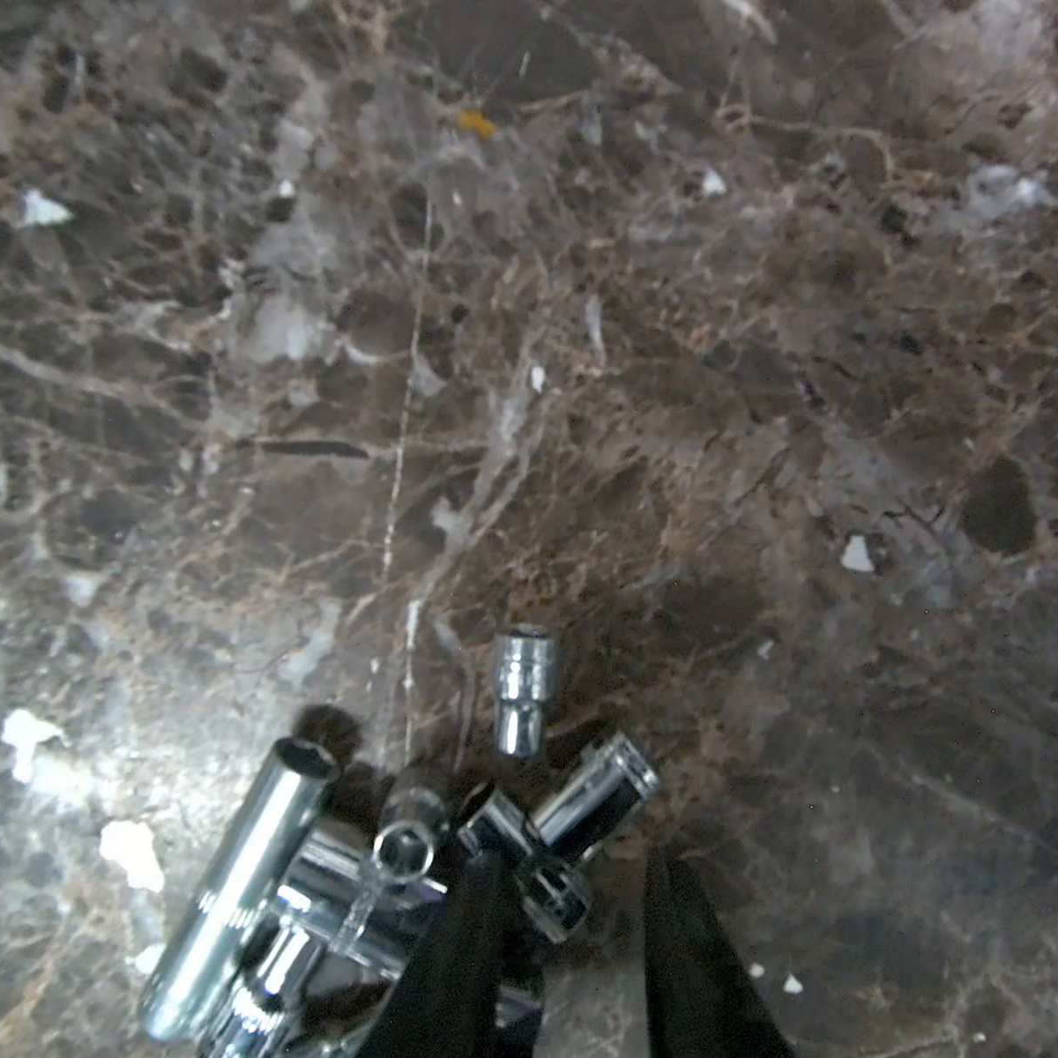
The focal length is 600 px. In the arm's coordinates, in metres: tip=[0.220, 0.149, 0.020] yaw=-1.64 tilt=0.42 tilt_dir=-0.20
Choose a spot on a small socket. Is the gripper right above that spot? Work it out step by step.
Small socket: pixel (556, 893)
Spot straight below the gripper: (567, 857)
Offset right in the picture ≈ -0.002 m
Offset up in the picture ≈ -0.006 m
Picture right, in the arm's axes = (cos(yaw), sin(yaw)) = (cos(-1.64), sin(-1.64)) = (-0.069, -0.998)
Picture up, in the arm's axes = (-sin(yaw), cos(yaw)) = (0.998, -0.069)
Move = offset right × picture right + offset up × picture up = -0.002 × (-0.069, -0.998) + (-0.006) × (0.998, -0.069) = (-0.006, 0.002) m
Goal = tip + move = (0.220, 0.149) + (-0.006, 0.002) = (0.214, 0.151) m
Distance to move = √((-0.006)² + 0.002²) = 0.006 m
Lined up (within 0.02 m)? 0.006 < 0.02, so yes
